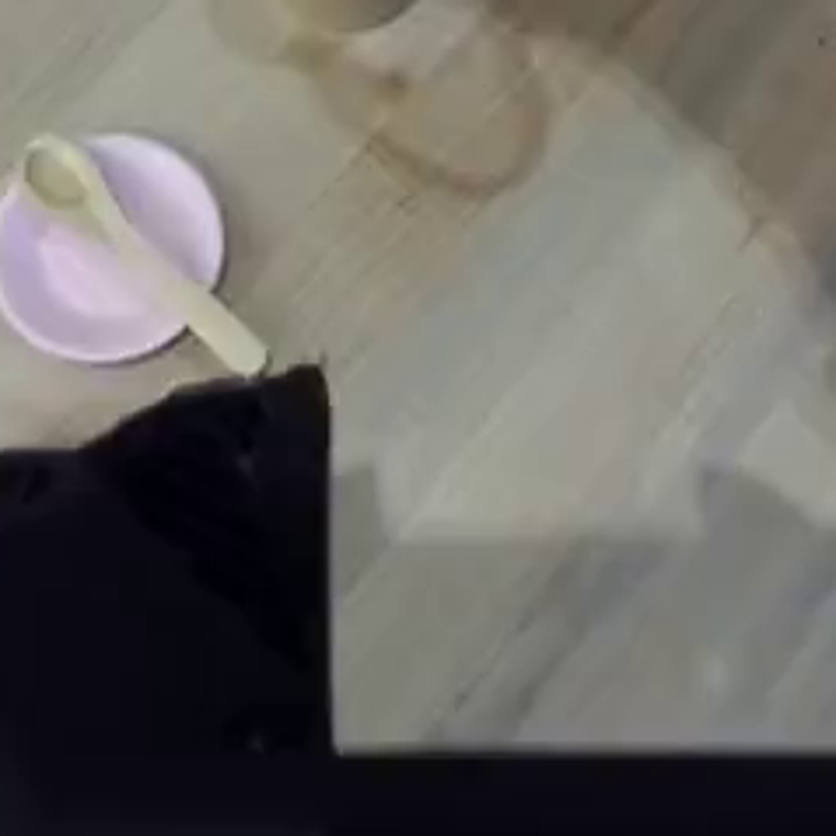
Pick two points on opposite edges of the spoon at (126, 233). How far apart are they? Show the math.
Real span ≈ 10.9 cm
Endpoints: (29, 150), (269, 354)
Span in the image = sqrt((269 - 29)^2 + (354 - 150)^2) = 315 px
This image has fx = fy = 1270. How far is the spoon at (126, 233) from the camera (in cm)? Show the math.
Distance = focal length * real span / span in the image = 1270 * 10.9 / 315 = 43.9 cm
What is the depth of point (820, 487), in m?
0.401
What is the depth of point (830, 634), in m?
0.389
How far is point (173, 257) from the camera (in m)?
0.427
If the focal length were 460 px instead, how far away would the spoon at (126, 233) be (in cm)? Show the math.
Distance = focal length * real span / span in the image = 460 * 10.9 / 315 = 15.9 cm
